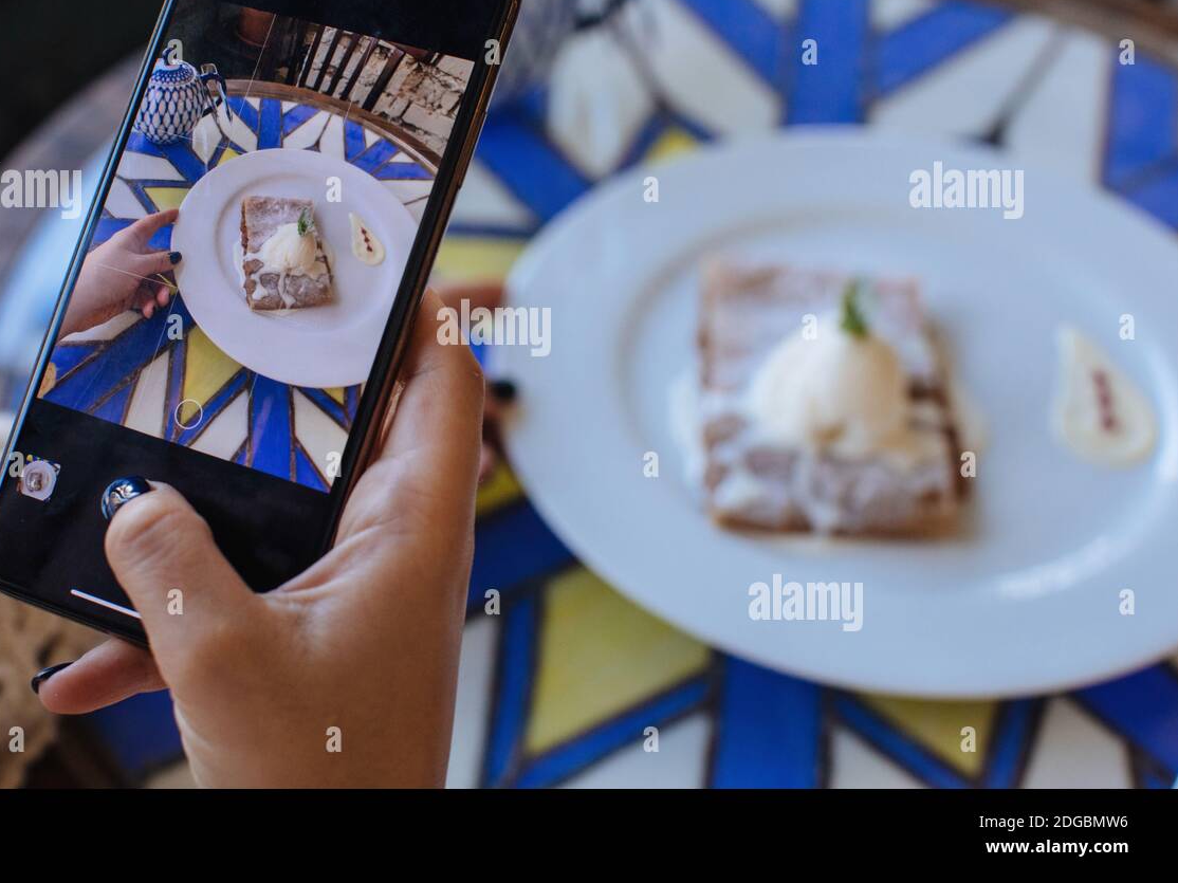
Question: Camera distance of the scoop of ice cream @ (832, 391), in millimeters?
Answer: 546

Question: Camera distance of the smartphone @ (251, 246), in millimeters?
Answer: 364

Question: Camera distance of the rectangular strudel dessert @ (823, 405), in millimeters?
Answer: 547

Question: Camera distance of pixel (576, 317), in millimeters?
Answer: 583

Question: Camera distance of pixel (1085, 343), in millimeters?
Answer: 577

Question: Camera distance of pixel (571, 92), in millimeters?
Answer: 704

